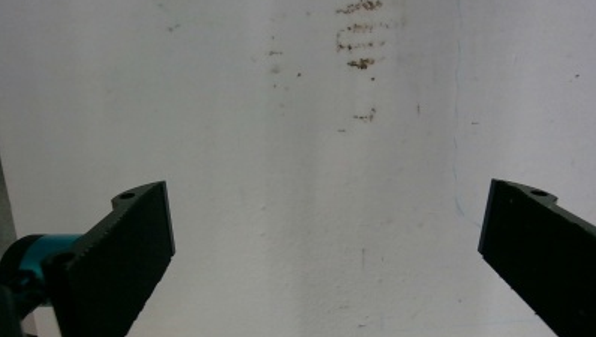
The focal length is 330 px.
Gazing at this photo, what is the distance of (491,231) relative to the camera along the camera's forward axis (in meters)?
0.095

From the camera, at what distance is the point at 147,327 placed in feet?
0.759

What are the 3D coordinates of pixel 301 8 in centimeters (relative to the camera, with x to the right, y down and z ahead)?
(0.2, -9.9, 20.1)

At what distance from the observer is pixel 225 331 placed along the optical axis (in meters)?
0.234

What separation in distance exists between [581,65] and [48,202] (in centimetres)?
36.3

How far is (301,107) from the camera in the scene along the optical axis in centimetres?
21.1

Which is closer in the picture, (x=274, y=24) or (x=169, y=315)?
(x=274, y=24)

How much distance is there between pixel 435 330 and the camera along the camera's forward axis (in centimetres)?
24.1

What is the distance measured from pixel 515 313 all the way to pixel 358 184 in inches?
6.14

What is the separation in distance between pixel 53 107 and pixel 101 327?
0.196 metres

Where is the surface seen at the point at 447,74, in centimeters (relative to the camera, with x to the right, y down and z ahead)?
(9.6, -6.1, 21.2)

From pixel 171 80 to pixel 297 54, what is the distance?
3.20 inches

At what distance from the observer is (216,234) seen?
22.2 cm

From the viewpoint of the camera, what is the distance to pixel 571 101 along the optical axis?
0.218 metres

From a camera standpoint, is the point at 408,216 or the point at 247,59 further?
the point at 408,216

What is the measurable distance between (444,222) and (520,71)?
0.362 ft

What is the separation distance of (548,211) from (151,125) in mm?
206

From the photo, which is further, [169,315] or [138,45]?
[169,315]

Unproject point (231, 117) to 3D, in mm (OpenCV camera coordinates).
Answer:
(-43, -33, 210)

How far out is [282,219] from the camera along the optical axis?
0.730 feet

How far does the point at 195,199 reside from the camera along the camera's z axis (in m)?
0.218
